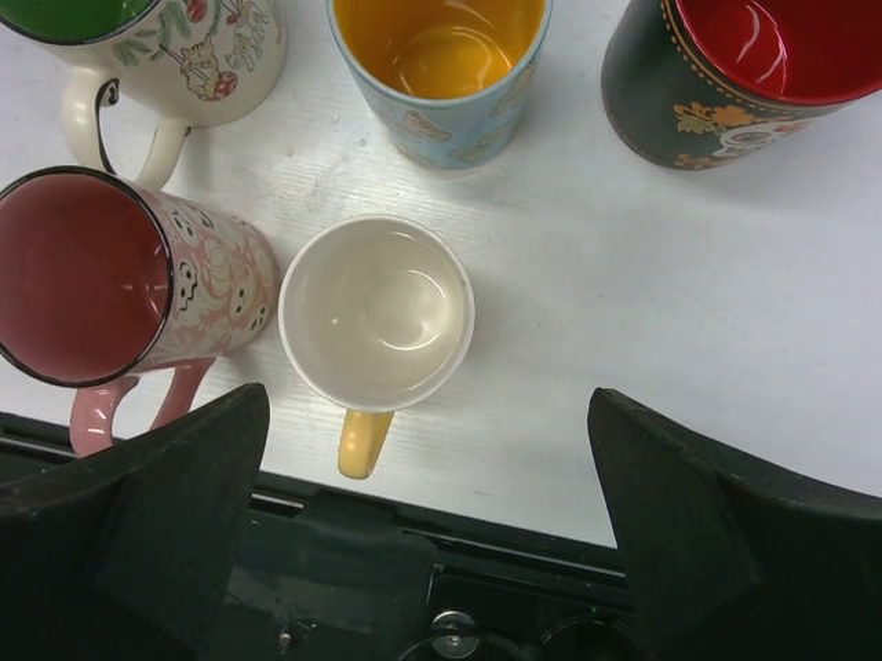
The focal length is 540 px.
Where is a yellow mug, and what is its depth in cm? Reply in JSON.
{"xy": [378, 296], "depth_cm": 32.0}
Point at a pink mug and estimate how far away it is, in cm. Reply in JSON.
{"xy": [127, 281], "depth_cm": 28.9}
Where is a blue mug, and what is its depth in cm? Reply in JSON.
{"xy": [443, 69], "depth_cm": 30.0}
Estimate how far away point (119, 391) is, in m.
0.222
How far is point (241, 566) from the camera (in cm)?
33.8
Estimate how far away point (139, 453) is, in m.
0.092
